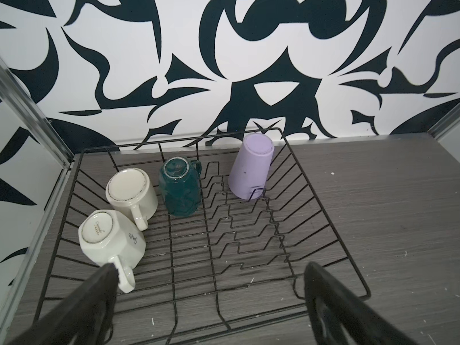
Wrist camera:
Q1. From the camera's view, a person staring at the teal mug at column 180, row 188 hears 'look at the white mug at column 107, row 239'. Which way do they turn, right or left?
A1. left

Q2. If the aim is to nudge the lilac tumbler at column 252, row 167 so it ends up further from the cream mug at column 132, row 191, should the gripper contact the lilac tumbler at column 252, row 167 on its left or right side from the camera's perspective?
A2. left

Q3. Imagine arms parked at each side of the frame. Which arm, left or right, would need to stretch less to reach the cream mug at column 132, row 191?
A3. left

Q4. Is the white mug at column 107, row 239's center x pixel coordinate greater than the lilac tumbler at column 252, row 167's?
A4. no

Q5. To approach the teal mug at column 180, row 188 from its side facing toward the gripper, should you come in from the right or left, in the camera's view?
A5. right

